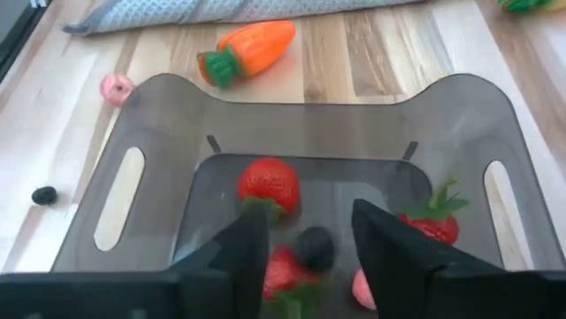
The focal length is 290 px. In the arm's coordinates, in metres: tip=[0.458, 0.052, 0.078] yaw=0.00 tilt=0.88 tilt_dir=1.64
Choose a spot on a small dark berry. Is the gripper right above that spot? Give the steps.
Small dark berry: pixel (315, 248)
Where the gripper would land: (312, 256)
Error right in the picture ≈ 0.002 m
Error up in the picture ≈ 0.005 m
Picture right, in the arm's axes = (cos(yaw), sin(yaw)) = (cos(0.00), sin(0.00)) = (1.000, 0.000)
Picture up, in the arm's axes = (-sin(yaw), cos(yaw)) = (0.000, 1.000)
Move = error right · picture right + error up · picture up = 0.002 · (1.000, 0.000) + 0.005 · (0.000, 1.000) = (0.002, 0.005) m
Goal = tip + move = (0.458, 0.052) + (0.002, 0.005) = (0.460, 0.057) m
Distance to move = √(0.002² + 0.005²) = 0.005 m
Lined up (within 0.02 m)? 0.005 < 0.02, so yes
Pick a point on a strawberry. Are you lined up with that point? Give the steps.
Strawberry: pixel (268, 184)
Where the gripper would land: (312, 256)
Error right in the picture ≈ -0.024 m
Error up in the picture ≈ 0.035 m
Picture right, in the arm's axes = (cos(yaw), sin(yaw)) = (cos(0.00), sin(0.00)) = (1.000, 0.000)
Picture up, in the arm's axes = (-sin(yaw), cos(yaw)) = (0.000, 1.000)
Move = error right · picture right + error up · picture up = -0.024 · (1.000, 0.000) + 0.035 · (0.000, 1.000) = (-0.024, 0.035) m
Goal = tip + move = (0.458, 0.052) + (-0.024, 0.035) = (0.434, 0.087) m
Distance to move = √((-0.024)² + 0.035²) = 0.042 m
Lined up (within 0.02 m)? 0.042 ≥ 0.02, so no
